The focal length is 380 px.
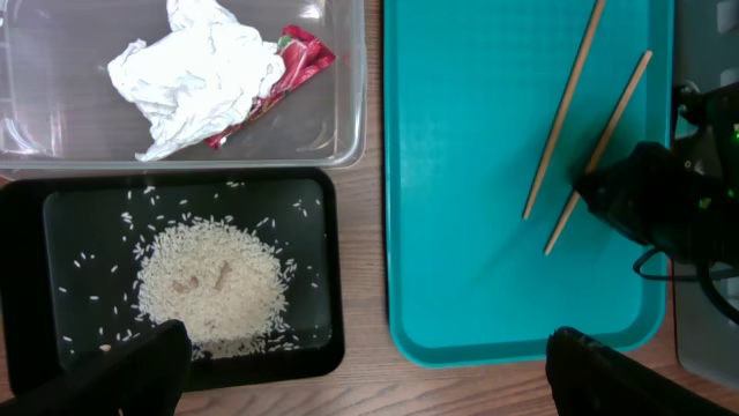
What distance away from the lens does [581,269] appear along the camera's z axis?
0.40 m

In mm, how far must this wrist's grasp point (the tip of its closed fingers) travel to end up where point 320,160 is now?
263

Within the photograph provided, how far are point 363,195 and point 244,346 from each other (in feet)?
0.60

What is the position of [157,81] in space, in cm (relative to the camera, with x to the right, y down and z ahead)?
(-17.1, -10.2, 29.8)

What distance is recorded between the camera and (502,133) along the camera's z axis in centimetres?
38.1

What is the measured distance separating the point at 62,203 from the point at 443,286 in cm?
36.2

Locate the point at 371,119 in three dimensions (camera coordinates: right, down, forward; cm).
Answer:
(0.1, -8.7, 36.5)

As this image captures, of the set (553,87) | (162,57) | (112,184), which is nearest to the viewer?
(162,57)

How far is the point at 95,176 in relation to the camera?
31.9cm

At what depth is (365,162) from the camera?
36.7cm

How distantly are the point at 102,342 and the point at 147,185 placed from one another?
15.1cm

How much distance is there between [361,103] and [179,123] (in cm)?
15.9

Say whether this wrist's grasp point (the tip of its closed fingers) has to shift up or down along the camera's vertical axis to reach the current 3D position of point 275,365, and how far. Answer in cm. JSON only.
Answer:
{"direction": "down", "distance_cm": 11.7}

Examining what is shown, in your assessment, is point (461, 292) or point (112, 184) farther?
point (461, 292)

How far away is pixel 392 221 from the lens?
0.36 m

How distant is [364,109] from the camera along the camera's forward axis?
35.9 centimetres

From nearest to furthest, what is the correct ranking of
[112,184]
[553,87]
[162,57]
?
1. [162,57]
2. [112,184]
3. [553,87]

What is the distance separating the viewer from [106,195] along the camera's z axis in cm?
33.5

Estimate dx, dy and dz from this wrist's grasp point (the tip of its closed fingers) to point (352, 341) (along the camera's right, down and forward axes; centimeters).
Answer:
(-1.7, 9.9, 28.0)

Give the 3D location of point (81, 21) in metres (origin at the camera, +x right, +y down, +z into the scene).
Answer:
(-0.252, -0.164, 0.324)

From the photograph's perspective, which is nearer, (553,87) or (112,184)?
(112,184)

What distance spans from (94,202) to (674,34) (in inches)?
23.71

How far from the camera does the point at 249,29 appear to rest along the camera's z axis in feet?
0.99

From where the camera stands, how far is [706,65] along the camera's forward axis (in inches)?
14.50

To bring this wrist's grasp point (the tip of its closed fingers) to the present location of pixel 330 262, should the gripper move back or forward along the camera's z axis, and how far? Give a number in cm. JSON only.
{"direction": "forward", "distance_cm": 26.8}

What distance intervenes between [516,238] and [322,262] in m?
0.20

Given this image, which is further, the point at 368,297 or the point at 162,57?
the point at 368,297
